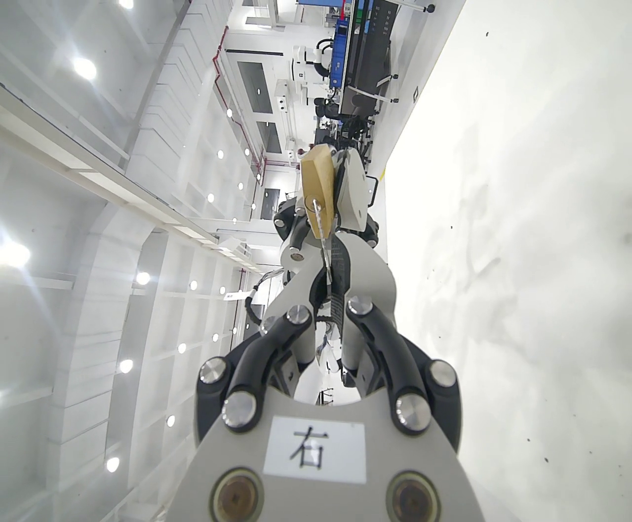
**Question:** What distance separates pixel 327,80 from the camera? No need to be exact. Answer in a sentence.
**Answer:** I'd estimate 3.8 m.

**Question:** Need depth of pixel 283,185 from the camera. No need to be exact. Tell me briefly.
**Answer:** Somewhere near 6.7 m.

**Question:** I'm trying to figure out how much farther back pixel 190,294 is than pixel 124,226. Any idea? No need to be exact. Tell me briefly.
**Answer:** Just about 1.5 m.

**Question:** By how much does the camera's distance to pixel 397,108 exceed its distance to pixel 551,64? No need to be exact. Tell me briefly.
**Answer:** Around 2.9 m deeper.

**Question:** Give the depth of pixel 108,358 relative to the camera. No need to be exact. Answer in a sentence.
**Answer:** It's roughly 3.1 m from the lens.

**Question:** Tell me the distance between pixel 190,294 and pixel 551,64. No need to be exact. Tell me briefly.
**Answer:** Just about 5.7 m.

